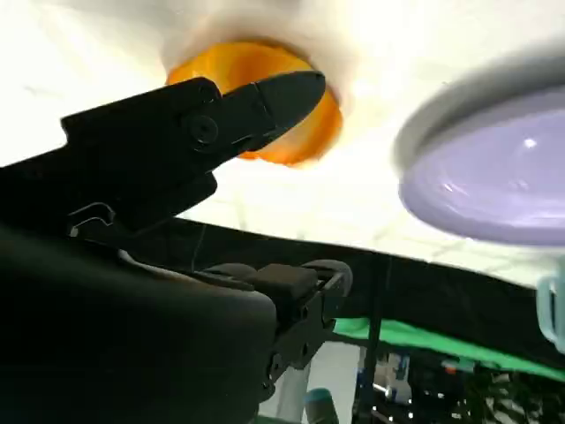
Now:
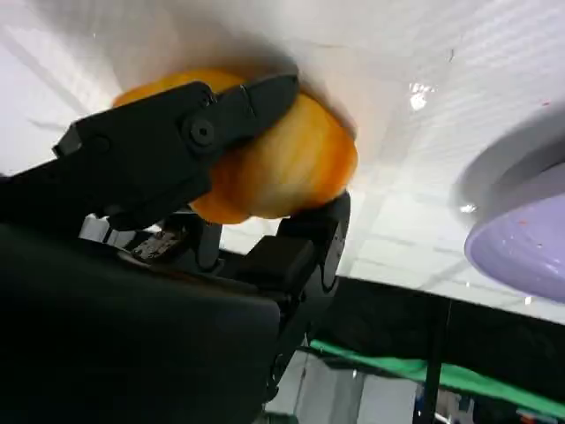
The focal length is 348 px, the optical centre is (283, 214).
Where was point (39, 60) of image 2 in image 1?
[70, 34]
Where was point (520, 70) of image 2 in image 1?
[430, 62]
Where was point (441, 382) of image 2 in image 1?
[381, 339]
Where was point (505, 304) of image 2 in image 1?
[430, 255]
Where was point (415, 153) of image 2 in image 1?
[366, 118]
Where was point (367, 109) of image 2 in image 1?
[336, 84]
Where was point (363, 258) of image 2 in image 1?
[319, 218]
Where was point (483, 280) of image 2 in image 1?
[413, 232]
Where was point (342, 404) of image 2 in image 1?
[292, 374]
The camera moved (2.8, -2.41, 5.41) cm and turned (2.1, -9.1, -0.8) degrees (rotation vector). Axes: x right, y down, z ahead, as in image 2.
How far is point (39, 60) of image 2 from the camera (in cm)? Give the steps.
Match in image 1: (70, 34)
Lens distortion: small
Without the rotation = (70, 34) rotated by (-2.1, 9.1, 0.8) degrees = (145, 61)
Shift in x = 145 − 39 = 106 px
Pixels from centre = 145 − 283 = -138 px
Depth = (focal length × move right − pixels from centre × move ahead) / shift = (348 × 2.8 − (-138) × 5.41) / 106 = (974.4 − (-746.58)) / 106 = 1720.98 / 106 = 16.2 cm
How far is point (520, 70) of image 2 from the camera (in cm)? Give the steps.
Match in image 1: (430, 62)
Lens distortion: small
Without the rotation = (430, 62) rotated by (-2.1, 9.1, 0.8) degrees = (500, 67)
Shift in x = 500 − 520 = -20 px
Pixels from centre = 500 − 283 = 217 px
Depth = (focal length × move right − pixels from centre × move ahead) / shift = (348 × 2.8 − 217 × 5.41) / (-20) = (974.4 − 1173.97) / (-20) = -199.57 / (-20) = 10.0 cm
